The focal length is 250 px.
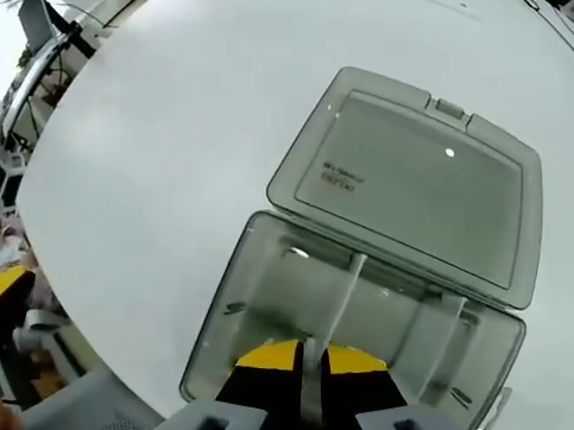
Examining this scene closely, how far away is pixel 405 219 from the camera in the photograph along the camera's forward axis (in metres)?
0.121

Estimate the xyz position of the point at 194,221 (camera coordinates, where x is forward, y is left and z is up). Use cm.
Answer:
(17.9, 6.9, -0.4)

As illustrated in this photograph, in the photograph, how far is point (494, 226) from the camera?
4.27 inches

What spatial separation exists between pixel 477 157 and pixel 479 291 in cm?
8.5

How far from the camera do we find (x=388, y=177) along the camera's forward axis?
0.428 ft

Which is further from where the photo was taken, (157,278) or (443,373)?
(157,278)

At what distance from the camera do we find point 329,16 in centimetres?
21.9

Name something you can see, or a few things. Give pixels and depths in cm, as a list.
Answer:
- lid (418,178): 12.7 cm
- open plastic box (229,298): 12.4 cm

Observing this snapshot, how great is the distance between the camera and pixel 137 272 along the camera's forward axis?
0.180 meters

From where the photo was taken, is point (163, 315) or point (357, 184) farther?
point (163, 315)

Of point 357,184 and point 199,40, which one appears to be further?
point 199,40

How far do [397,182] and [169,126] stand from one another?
0.205m

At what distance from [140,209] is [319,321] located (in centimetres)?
17.2

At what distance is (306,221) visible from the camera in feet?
0.406

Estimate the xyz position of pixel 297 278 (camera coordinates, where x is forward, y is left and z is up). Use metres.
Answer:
(0.152, -0.006, -0.039)

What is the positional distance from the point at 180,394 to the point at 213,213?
0.147 m

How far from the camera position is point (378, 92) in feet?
0.478

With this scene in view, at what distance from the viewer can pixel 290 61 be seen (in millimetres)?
205
